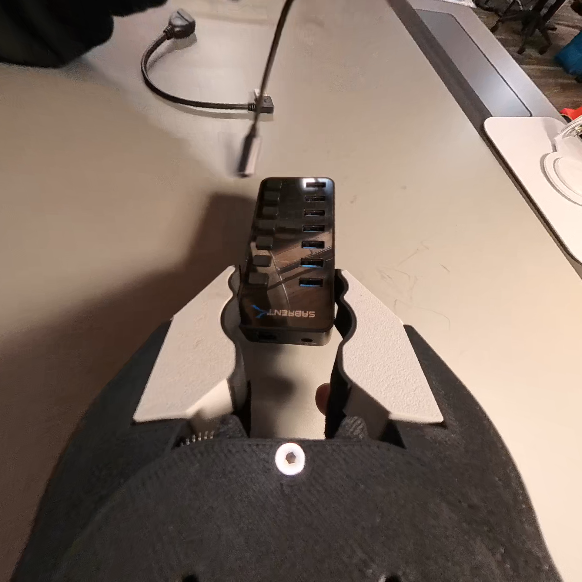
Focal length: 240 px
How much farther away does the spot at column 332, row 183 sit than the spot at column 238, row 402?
Something like 3.2 inches.
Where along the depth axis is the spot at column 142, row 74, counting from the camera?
About 9.3 inches.
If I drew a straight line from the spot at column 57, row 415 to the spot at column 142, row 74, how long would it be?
I'd say 11.7 inches.
